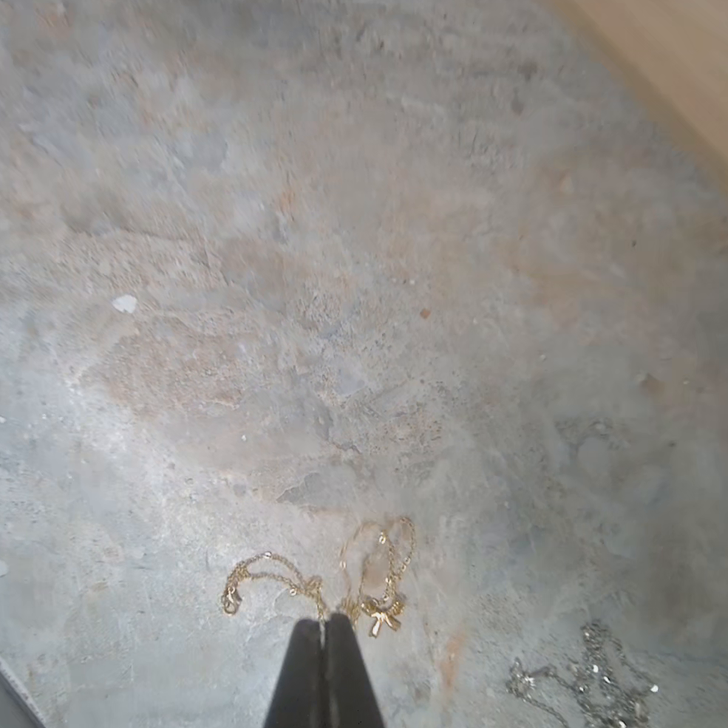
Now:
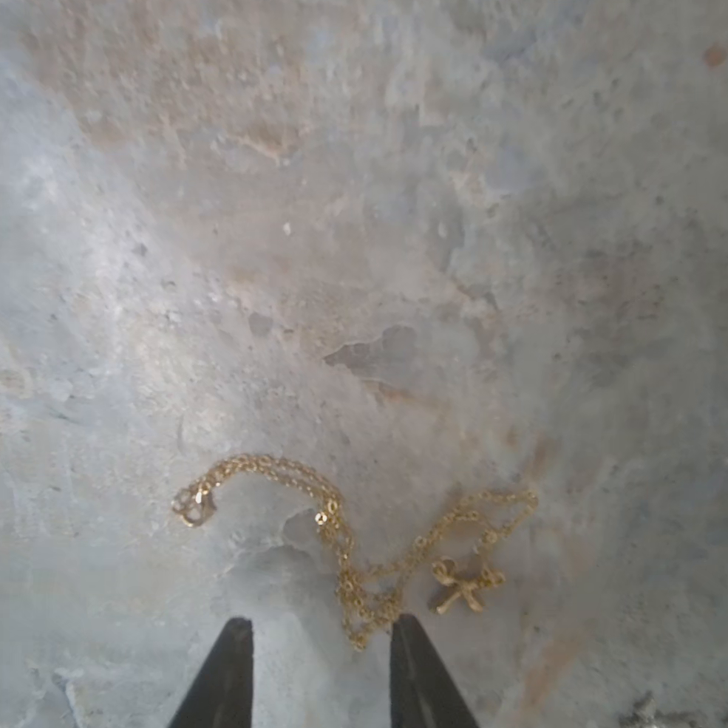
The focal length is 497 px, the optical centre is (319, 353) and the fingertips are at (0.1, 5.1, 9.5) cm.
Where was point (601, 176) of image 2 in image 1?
[390, 377]
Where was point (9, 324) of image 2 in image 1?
[107, 521]
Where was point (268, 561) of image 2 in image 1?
[270, 628]
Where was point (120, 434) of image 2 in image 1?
[174, 570]
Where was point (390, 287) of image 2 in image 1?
[302, 454]
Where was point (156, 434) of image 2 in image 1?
[194, 565]
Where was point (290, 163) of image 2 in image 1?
[239, 406]
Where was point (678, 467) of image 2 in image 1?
[481, 514]
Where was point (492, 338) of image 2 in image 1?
[361, 468]
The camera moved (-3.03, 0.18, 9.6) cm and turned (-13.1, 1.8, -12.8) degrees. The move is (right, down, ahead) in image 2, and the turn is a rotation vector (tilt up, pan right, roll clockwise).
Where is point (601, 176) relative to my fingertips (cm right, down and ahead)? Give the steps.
Match in image 1: (390, 377)
Lens distortion: small
Corrected for the turn = (390, 377) rotated by (13.1, -1.8, 12.8) degrees = (381, 277)
Parallax in x = 381 - 601 = -220 px
Pixels from centre = 381 - 319 = 62 px
Depth = (focal length · move right - pixels from centre · move ahead) / parallax = (497 · (-3.03) - 62 · 9.6) / (-220) = (-1505.91 - 595.2) / (-220) = -2101.11 / (-220) = 9.6 cm
Right of the camera ≈ 5.4 cm
Down from the camera ≈ -3.2 cm
From the fingertips = (right, down, depth) - fingertips = (5.4, -3.2, 9.6) - (0.1, 5.1, 9.5) = (5.3, -8.3, 0.1) cm
Would closing now pinch that exact spot? no
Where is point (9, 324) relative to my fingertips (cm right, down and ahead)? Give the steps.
Match in image 1: (107, 521)
Lens distortion: small
Corrected for the turn = (107, 521) rotated by (13.1, -1.8, 12.8) degrees = (78, 353)
Parallax in x = 78 - 9 = 69 px
Pixels from centre = 78 - 319 = -241 px
Depth = (focal length · move right - pixels from centre · move ahead) / parallax = (497 · (-3.03) - (-241) · 9.6) / 69 = (-1505.91 - (-2313.6)) / 69 = 807.69 / 69 = 11.7 cm
Right of the camera = (x - centre x) · depth / focal length = (9 - 319) · 11.7 / 497 = -7.3 cm
Down from the camera = (y - centre y) · depth / focal length = (324 - 353) · 11.7 / 497 = -0.7 cm
From the fingertips = (right, down, depth) - fingertips = (-7.3, -0.7, 11.7) - (0.1, 5.1, 9.5) = (-7.4, -5.8, 2.2) cm
Would closing now pinch that exact spot? no
